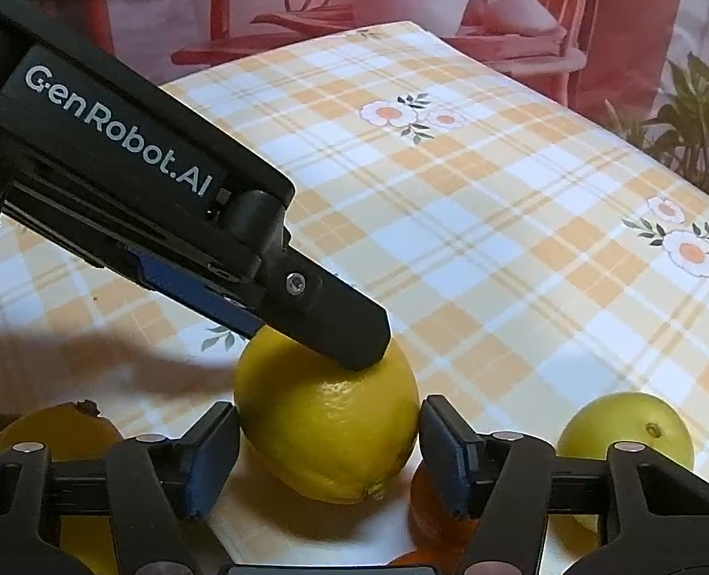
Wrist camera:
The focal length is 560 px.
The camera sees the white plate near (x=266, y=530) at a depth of 169 millimeters.
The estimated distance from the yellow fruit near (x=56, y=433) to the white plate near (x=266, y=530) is 76 millimeters.
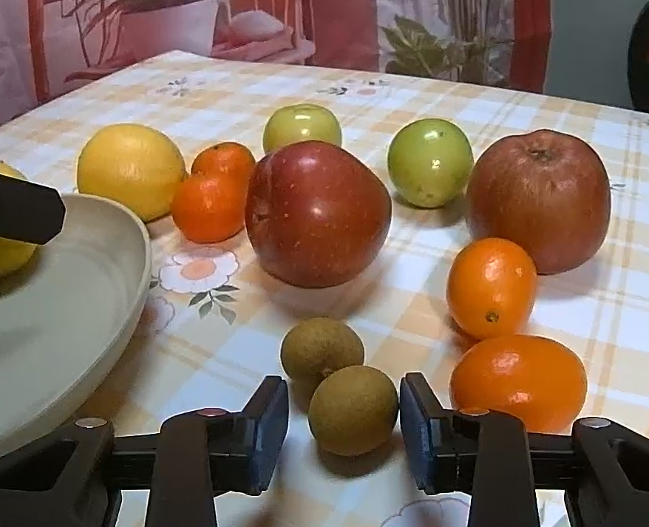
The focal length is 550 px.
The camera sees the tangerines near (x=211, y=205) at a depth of 266 millimeters.
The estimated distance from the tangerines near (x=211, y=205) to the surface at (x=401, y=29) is 716 millimeters.
